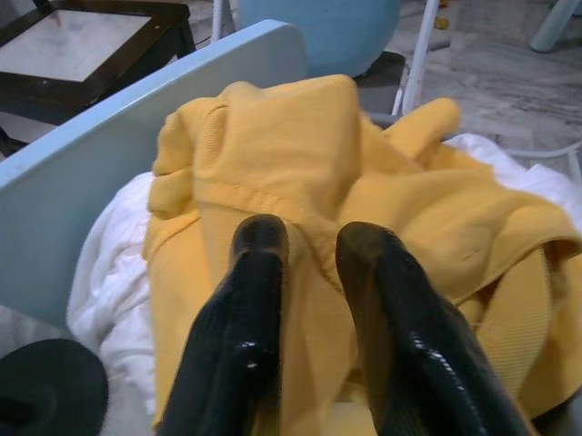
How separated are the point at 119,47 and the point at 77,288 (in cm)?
67.9

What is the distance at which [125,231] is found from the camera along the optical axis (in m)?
0.265

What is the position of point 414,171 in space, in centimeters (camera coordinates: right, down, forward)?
(6.3, -2.5, 19.4)

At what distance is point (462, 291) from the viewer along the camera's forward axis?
14.8 centimetres

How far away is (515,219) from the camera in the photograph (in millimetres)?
161

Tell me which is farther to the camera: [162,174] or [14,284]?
[14,284]

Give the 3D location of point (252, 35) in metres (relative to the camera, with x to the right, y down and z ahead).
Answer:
(-0.041, -0.183, 0.368)

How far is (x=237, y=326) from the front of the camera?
0.061 meters

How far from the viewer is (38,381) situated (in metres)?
0.795

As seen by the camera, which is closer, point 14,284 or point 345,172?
point 345,172

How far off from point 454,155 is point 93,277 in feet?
0.898

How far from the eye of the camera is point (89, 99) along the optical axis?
0.678m

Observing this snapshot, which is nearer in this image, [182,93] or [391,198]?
[391,198]

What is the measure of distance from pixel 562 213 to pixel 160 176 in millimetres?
202

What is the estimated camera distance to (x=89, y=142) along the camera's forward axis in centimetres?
28.2

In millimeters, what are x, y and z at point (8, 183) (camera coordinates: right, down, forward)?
(-197, -24, 254)

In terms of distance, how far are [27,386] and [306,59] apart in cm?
87.5

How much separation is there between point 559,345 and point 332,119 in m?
0.168

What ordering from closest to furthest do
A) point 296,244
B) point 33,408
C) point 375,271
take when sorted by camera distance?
point 375,271
point 296,244
point 33,408

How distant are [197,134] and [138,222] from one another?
0.129 metres

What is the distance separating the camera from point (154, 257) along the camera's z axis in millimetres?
200

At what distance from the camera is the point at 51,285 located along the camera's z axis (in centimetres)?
30.6

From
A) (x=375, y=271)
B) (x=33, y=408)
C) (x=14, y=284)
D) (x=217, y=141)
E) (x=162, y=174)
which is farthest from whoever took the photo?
(x=33, y=408)
